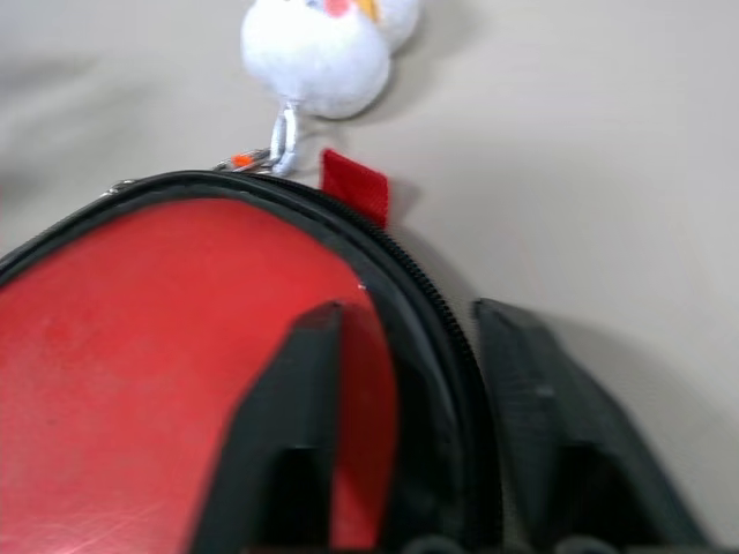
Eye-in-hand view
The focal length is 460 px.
farther of the spot at (441, 251) and the spot at (452, 319) - The spot at (441, 251)
camera depth of the spot at (31, 508) - 10.7cm
the spot at (281, 240) depth from viewpoint - 11.7cm
farther from viewpoint the spot at (502, 417) vs the spot at (462, 291) - The spot at (462, 291)
